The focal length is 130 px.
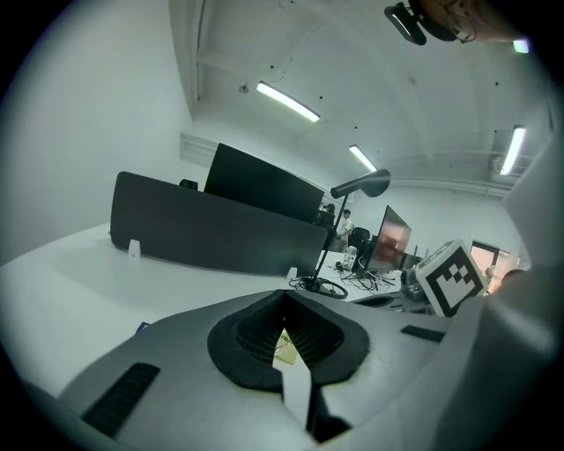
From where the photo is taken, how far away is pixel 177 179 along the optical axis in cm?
262.8

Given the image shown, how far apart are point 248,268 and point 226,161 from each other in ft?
1.42

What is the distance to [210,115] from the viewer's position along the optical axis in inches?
93.82

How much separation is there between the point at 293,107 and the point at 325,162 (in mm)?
2186

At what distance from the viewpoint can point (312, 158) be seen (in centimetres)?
354.1

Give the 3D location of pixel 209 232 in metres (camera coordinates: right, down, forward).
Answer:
(-0.229, 0.028, 0.384)

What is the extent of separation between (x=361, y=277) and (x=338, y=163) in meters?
4.10

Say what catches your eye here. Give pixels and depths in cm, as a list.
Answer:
- wrapper (284, 346): 21.1 cm

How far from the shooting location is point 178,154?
2283 millimetres

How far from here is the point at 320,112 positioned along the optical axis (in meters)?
2.36

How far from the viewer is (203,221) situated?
0.37 meters

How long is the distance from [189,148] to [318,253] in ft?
11.92

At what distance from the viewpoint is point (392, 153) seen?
2698 mm

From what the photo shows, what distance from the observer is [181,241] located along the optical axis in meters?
0.35

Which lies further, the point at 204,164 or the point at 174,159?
the point at 204,164

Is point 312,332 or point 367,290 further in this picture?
point 367,290

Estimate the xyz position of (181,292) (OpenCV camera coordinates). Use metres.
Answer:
(-0.254, 0.173, 0.263)

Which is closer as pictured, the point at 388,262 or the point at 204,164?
the point at 388,262
